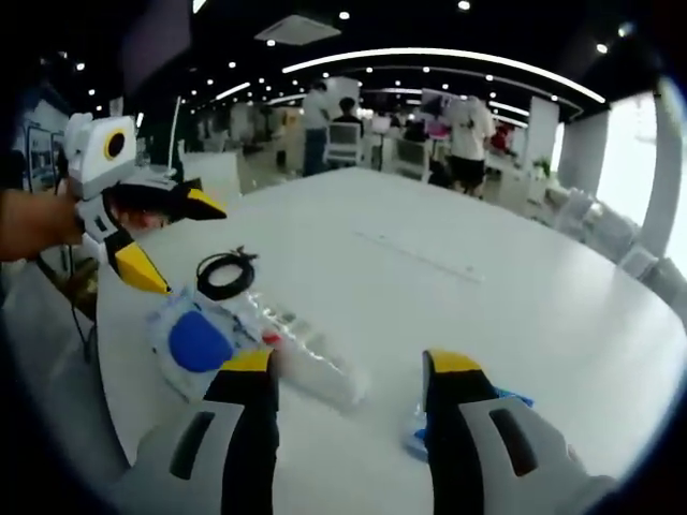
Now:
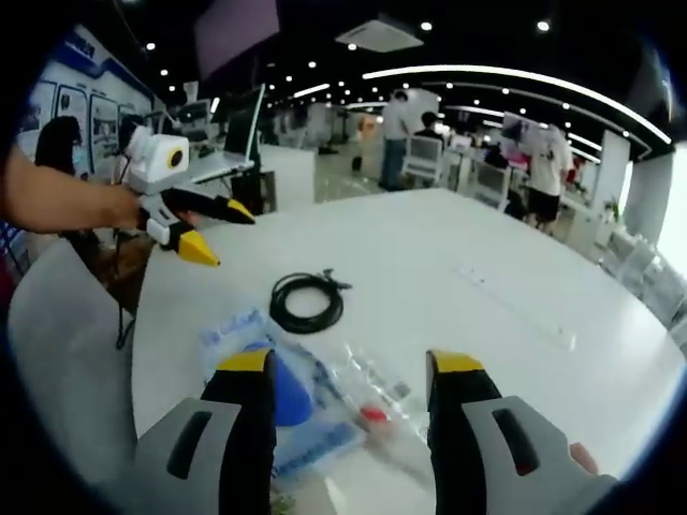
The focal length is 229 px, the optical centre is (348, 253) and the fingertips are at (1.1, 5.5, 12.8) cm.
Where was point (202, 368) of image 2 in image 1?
[151, 343]
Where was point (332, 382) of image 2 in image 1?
[245, 328]
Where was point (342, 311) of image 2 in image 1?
[253, 277]
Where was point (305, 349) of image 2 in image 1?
[224, 308]
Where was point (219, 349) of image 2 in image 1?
[161, 324]
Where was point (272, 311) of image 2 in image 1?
[198, 287]
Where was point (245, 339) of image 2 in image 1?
[179, 311]
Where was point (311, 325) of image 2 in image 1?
[229, 291]
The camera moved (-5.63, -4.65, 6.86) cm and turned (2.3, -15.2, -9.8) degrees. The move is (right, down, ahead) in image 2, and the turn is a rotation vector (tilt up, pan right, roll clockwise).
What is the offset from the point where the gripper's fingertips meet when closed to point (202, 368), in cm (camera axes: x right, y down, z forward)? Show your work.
Same point in image 1: (151, 343)
Lens distortion: too large to triangulate
Depth ≈ 20.7 cm
Right of the camera ≈ -17.5 cm
Down from the camera ≈ 13.9 cm
From the fingertips = (right, down, depth) - fingertips = (-17.5, 13.9, 20.7) - (1.1, 5.5, 12.8) = (-18.6, 8.4, 7.9) cm
Between the fingers? no
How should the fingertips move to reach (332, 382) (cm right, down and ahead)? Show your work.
Same point in image 1: (245, 328)
Lens distortion: too large to triangulate
Depth ≈ 21.3 cm
Right of the camera ≈ -1.7 cm
Down from the camera ≈ 13.6 cm
From the fingertips = (right, down, depth) - fingertips = (-1.7, 13.6, 21.3) - (1.1, 5.5, 12.8) = (-2.8, 8.1, 8.5) cm
Between the fingers? no
